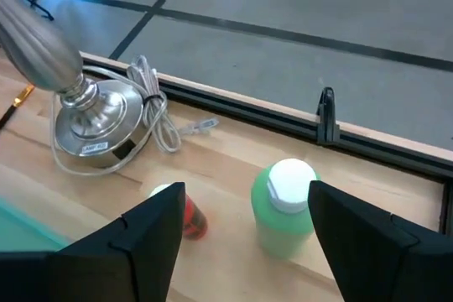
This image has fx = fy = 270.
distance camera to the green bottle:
15 cm
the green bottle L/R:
right
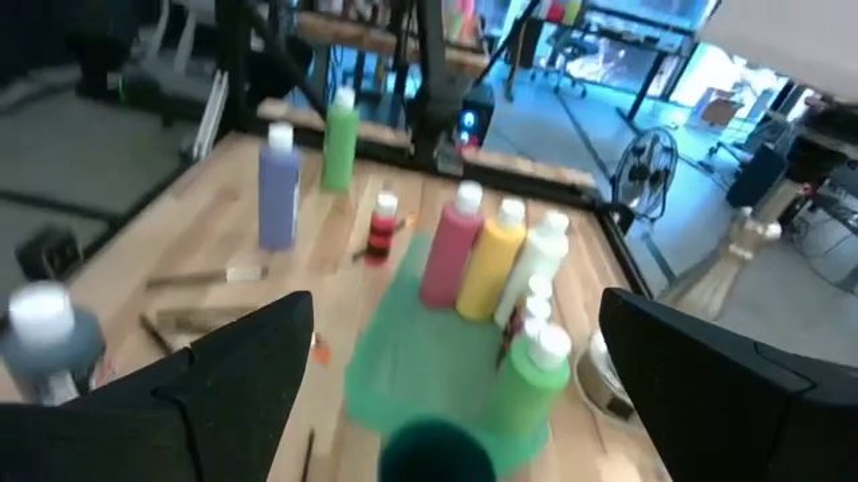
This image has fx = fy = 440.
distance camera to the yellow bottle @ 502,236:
48 cm
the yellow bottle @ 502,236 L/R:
right
